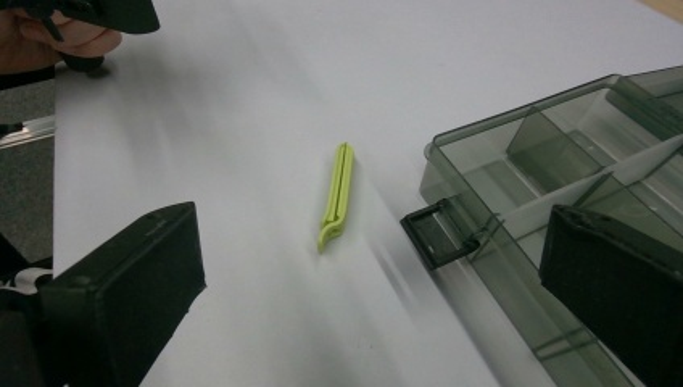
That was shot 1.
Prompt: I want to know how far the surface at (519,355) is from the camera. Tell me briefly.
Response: Maybe 15 cm.

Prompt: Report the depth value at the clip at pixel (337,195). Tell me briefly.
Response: The clip at pixel (337,195) sits about 18 cm away.

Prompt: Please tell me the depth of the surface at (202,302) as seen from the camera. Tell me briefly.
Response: Maybe 16 cm.

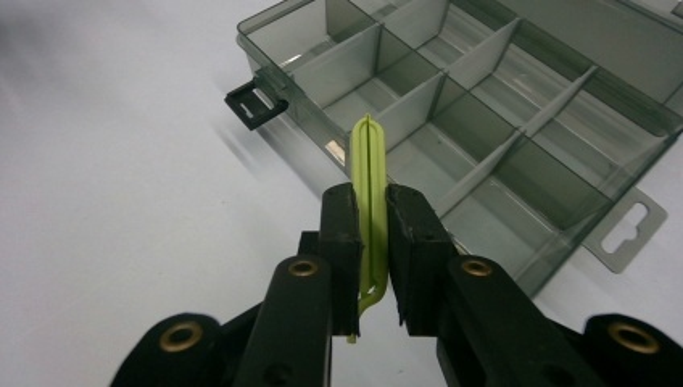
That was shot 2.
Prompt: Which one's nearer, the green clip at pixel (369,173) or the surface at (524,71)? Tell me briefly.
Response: The green clip at pixel (369,173) sits closer.

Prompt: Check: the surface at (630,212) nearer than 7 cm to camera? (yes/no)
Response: no

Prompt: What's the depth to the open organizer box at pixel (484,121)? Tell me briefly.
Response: The camera is 18 cm from the open organizer box at pixel (484,121).

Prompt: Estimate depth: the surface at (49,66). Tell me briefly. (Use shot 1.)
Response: It's 26 cm away.

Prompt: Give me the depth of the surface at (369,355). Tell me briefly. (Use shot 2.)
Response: Somewhere near 16 cm.

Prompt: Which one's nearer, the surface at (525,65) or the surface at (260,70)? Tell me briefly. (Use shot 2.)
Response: That would be the surface at (260,70).

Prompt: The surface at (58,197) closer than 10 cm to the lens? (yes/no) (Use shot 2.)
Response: no

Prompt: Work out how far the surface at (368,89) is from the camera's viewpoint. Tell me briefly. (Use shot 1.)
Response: Looks like 25 cm.

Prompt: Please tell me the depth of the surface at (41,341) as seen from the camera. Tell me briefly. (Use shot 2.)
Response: The depth is 16 cm.

